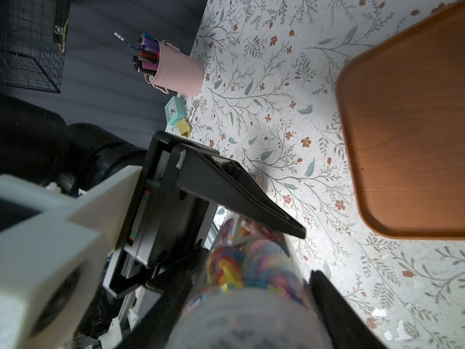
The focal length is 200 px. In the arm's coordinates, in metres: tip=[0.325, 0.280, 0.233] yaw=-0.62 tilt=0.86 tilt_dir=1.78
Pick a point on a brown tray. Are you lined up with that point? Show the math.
Brown tray: pixel (439, 95)
Where the gripper would land if lowered vertically: (362, 222)
Gap right in the image ~ 0.082 m
Gap up in the image ~ 0.137 m
Image right, in the arm's axes = (cos(yaw), sin(yaw)) = (cos(-0.62), sin(-0.62)) = (0.814, -0.581)
Image up, in the arm's axes = (-sin(yaw), cos(yaw)) = (0.581, 0.814)
Move = gap right * image right + gap up * image up = 0.082 * (0.814, -0.581) + 0.137 * (0.581, 0.814) = (0.146, 0.064) m
Goal = tip + move = (0.325, 0.280) + (0.146, 0.064) = (0.471, 0.344) m
Length of the move = sqrt(0.146**2 + 0.064**2) = 0.159 m
Lined up (within 0.02 m)? 0.159 >= 0.02, so no
